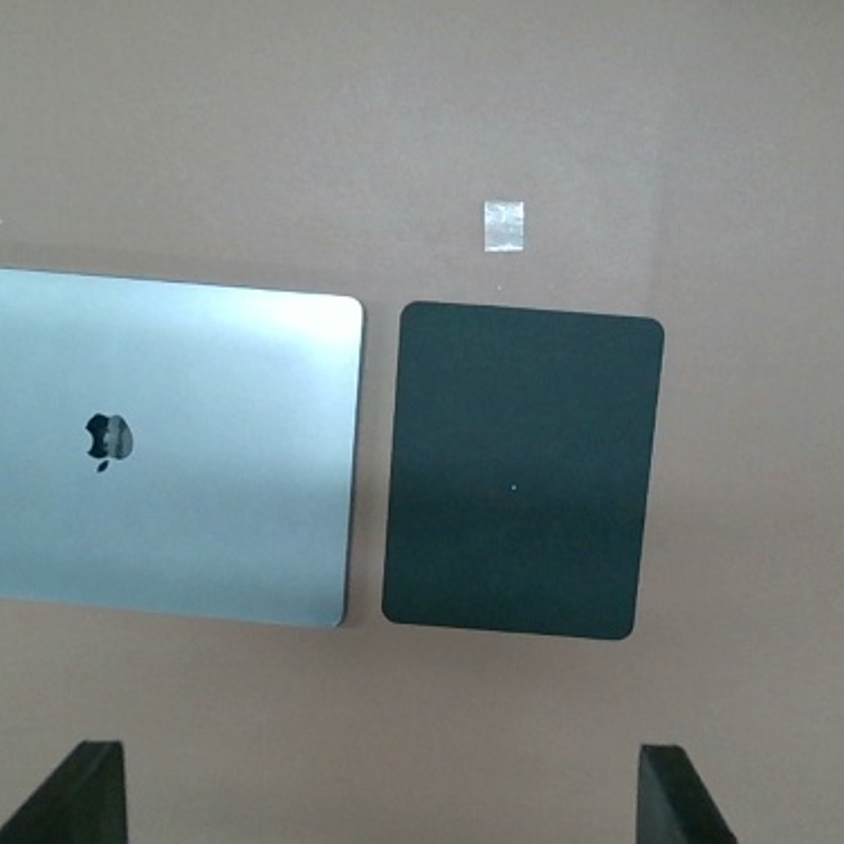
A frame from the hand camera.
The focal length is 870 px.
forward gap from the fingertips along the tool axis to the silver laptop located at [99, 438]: 0.386 meters
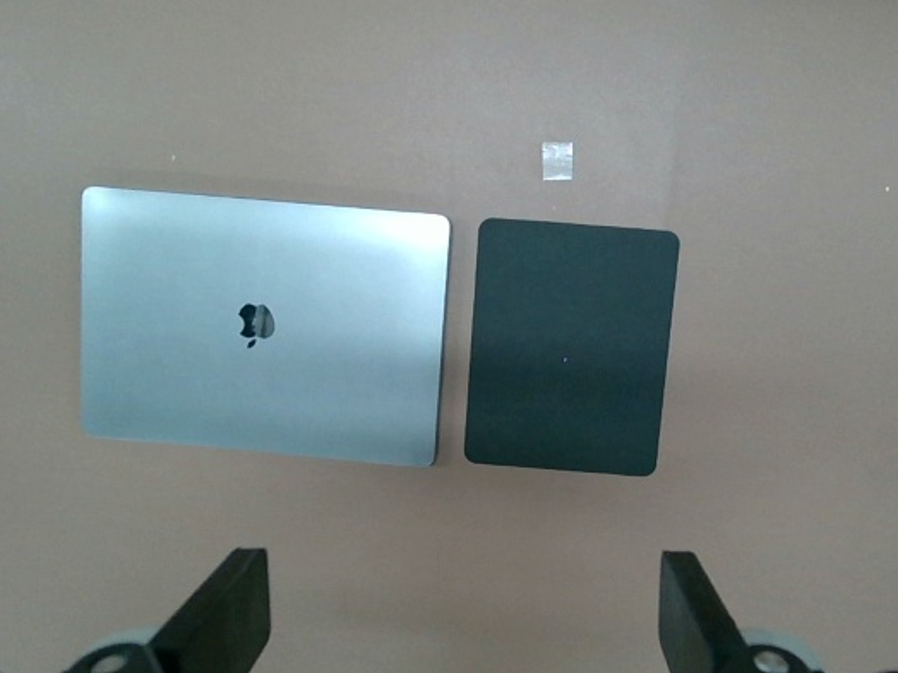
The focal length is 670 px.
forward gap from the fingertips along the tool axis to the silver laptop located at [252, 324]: 0.387 meters
